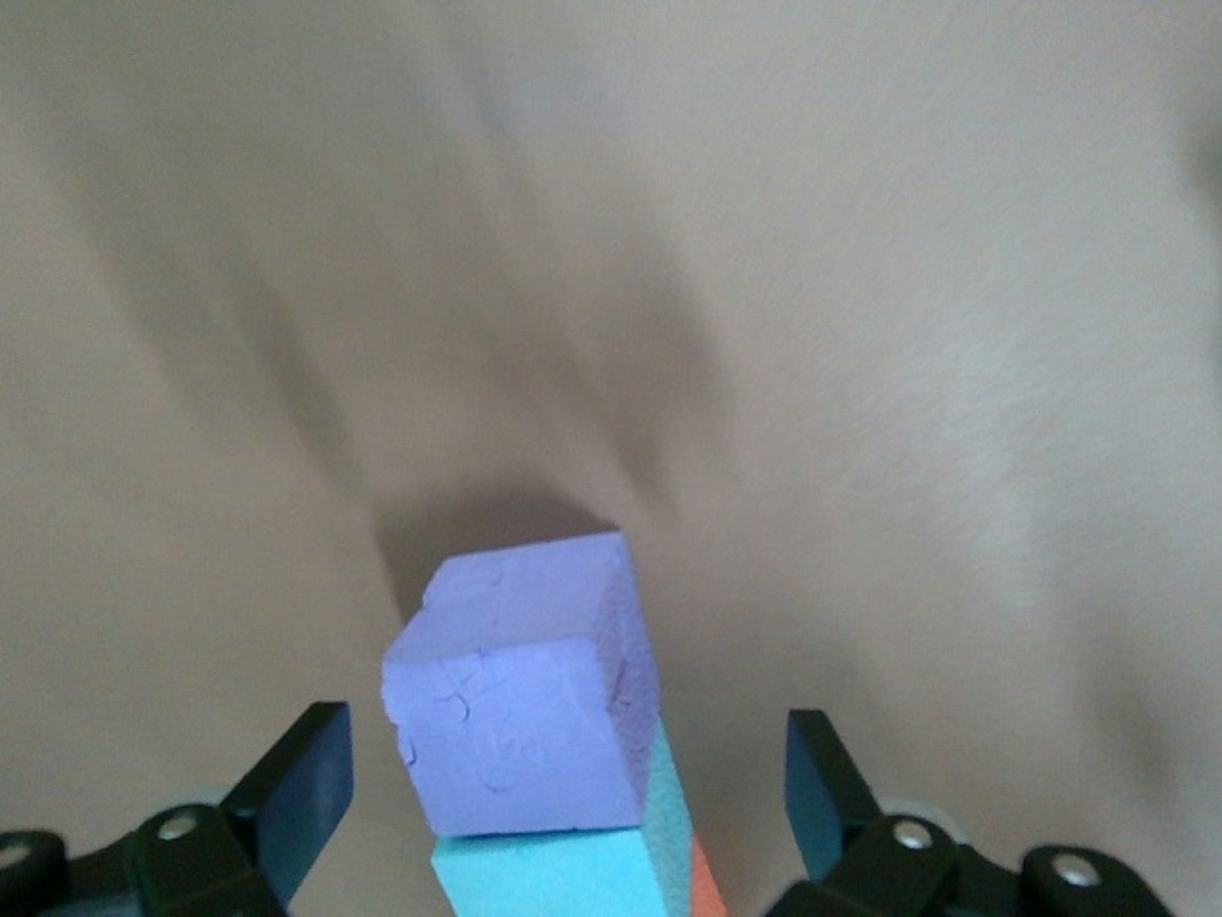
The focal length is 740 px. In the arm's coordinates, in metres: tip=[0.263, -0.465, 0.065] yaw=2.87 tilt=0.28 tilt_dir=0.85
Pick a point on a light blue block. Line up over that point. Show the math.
Light blue block: pixel (631, 870)
Going straight down, the gripper lands at: (583, 696)
Offset right in the picture ≈ 0.010 m
Offset up in the picture ≈ -0.056 m
Picture right, in the arm's axes = (cos(yaw), sin(yaw)) = (cos(2.87), sin(2.87)) = (-0.963, 0.268)
Picture up, in the arm's axes = (-sin(yaw), cos(yaw)) = (-0.268, -0.963)
Move = offset right × picture right + offset up × picture up = 0.010 × (-0.963, 0.268) + (-0.056) × (-0.268, -0.963) = (0.005, 0.057) m
Target = tip + move = (0.263, -0.465) + (0.005, 0.057) = (0.268, -0.408) m
Length of the move = √(0.005² + 0.057²) = 0.057 m
Lined up to begin with (within 0.02 m)? 0.057 ≥ 0.02, so no
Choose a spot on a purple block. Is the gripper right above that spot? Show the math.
Purple block: pixel (520, 682)
Going straight down, the gripper lands at: (583, 696)
Offset right in the picture ≈ -0.016 m
Offset up in the picture ≈ 0.003 m
Picture right, in the arm's axes = (cos(yaw), sin(yaw)) = (cos(2.87), sin(2.87)) = (-0.963, 0.268)
Picture up, in the arm's axes = (-sin(yaw), cos(yaw)) = (-0.268, -0.963)
Move = offset right × picture right + offset up × picture up = -0.016 × (-0.963, 0.268) + 0.003 × (-0.268, -0.963) = (0.015, -0.007) m
Target = tip + move = (0.263, -0.465) + (0.015, -0.007) = (0.278, -0.472) m
Length of the move = √(0.015² + (-0.007)²) = 0.017 m
Lined up (within 0.02 m)? 0.017 < 0.02, so yes
